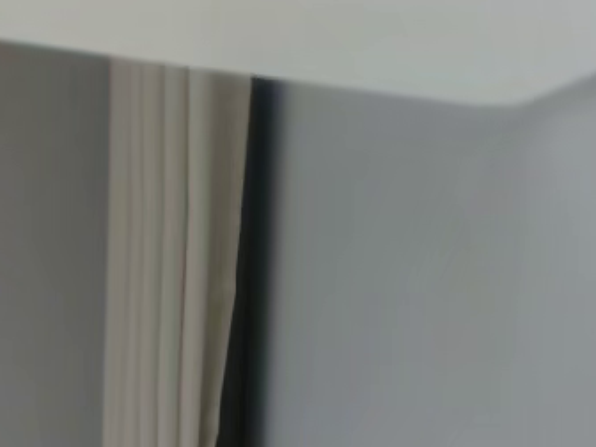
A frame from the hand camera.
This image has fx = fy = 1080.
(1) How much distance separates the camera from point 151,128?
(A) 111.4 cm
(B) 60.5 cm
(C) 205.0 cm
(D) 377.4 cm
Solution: (A)
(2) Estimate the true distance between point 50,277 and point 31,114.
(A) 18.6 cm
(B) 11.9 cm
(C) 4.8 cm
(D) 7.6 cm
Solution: (A)
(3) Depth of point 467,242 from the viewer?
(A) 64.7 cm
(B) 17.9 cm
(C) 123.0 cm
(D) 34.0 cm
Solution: (A)
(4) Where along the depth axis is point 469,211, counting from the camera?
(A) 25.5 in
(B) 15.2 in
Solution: (A)
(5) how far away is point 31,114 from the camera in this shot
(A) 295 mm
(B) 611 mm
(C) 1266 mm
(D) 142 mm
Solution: (C)
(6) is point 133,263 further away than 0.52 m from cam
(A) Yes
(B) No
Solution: (A)
